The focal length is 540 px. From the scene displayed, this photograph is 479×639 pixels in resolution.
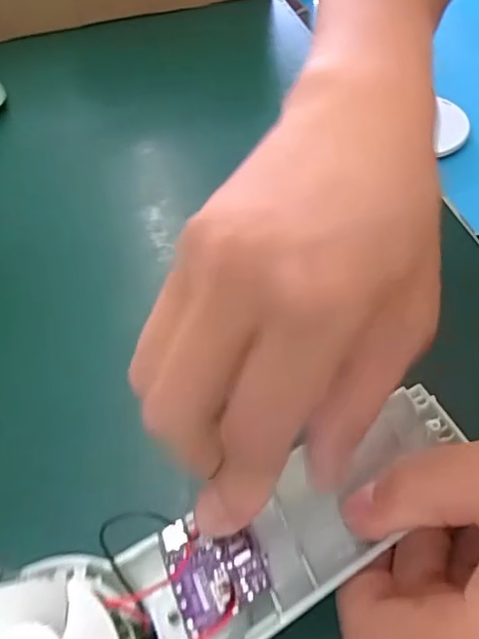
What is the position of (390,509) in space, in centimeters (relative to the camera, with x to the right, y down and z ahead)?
(4.8, 5.5, 17.5)

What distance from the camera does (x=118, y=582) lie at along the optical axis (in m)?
0.193

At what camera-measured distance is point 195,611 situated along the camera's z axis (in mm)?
186

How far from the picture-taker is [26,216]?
1.371ft

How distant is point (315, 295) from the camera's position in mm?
136

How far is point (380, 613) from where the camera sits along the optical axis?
0.167 metres

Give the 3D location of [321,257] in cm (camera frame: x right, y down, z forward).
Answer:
(2.2, -1.7, 13.8)

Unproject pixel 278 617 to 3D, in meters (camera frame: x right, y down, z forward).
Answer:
(0.015, 0.081, 0.181)

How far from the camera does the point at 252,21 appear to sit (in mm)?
558

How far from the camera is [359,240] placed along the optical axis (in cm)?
14.1

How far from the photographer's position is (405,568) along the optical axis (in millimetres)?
191

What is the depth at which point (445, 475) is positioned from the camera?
168 millimetres
